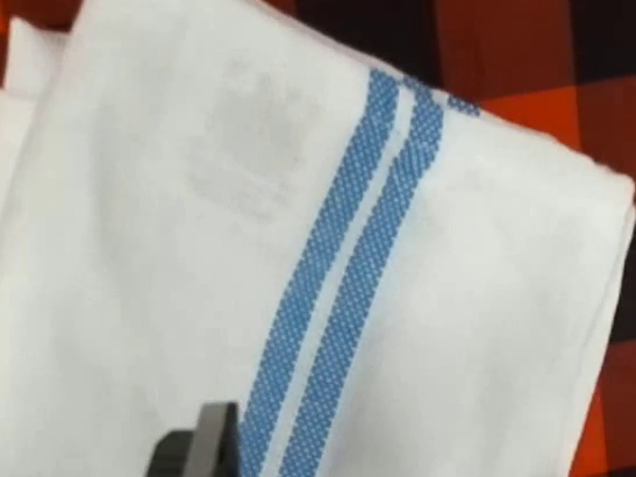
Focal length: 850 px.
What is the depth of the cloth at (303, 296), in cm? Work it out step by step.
True span ≈ 16.4 cm
Edges: (4, 213), (594, 378)
Apparent span = √((594 - 4)² + (378 - 213)²) = 613 px
Distance = focal length · true span / apparent span = 850 · 16.4 / 613 = 22.7 cm
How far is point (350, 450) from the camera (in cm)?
23.5
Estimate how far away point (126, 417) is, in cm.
22.3
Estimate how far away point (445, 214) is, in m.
0.23
